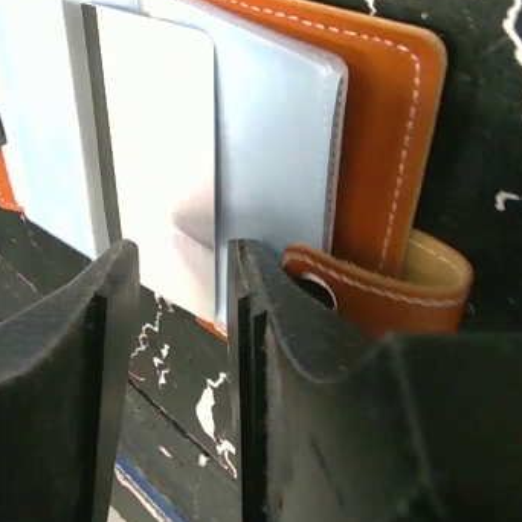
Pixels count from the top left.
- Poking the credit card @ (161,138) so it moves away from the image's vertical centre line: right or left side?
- Right.
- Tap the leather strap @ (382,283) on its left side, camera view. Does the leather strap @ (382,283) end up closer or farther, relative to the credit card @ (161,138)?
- Farther.
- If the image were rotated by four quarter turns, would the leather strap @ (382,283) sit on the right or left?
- Right.
